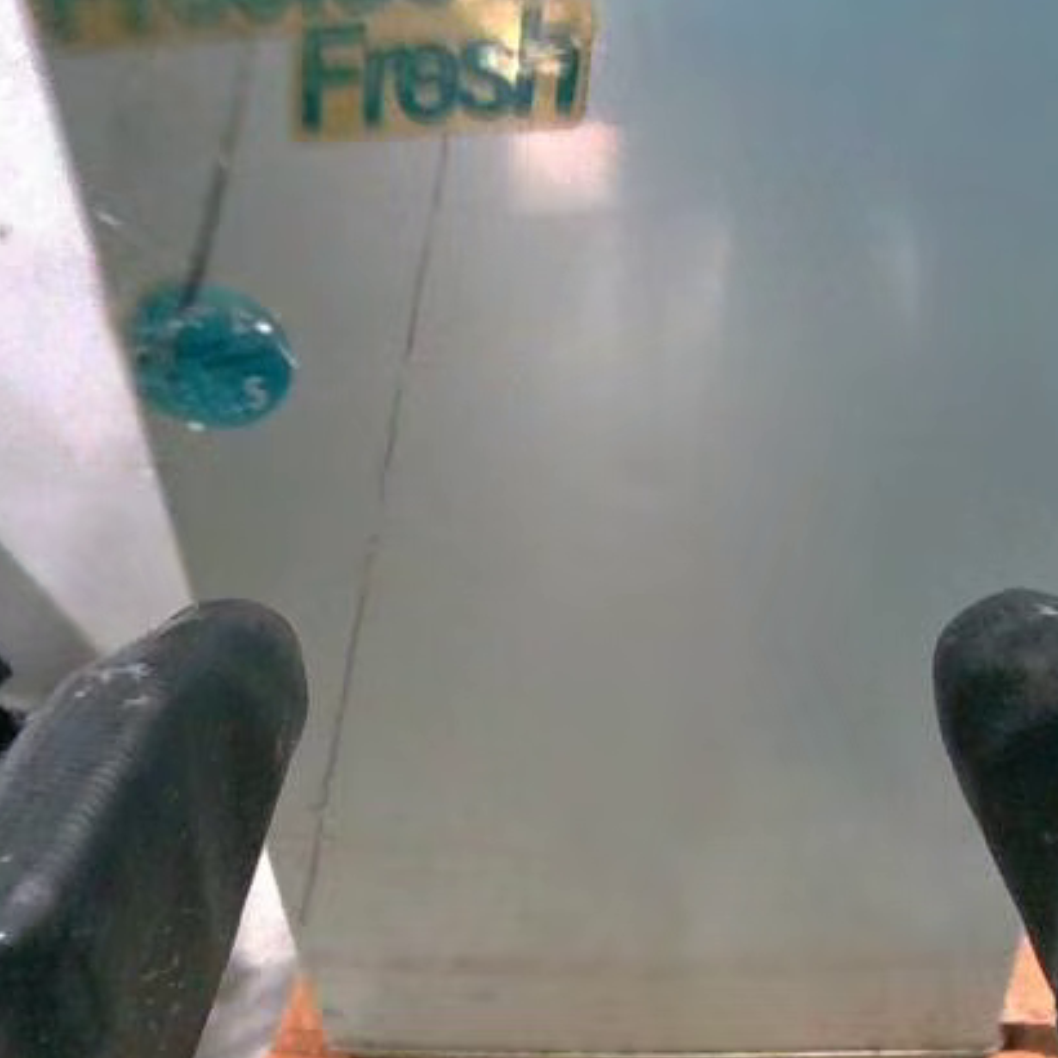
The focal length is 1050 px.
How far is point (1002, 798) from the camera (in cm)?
9.2
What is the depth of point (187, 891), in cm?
7.5
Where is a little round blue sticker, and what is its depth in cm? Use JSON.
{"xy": [212, 357], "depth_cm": 45.8}
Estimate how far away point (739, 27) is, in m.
0.373
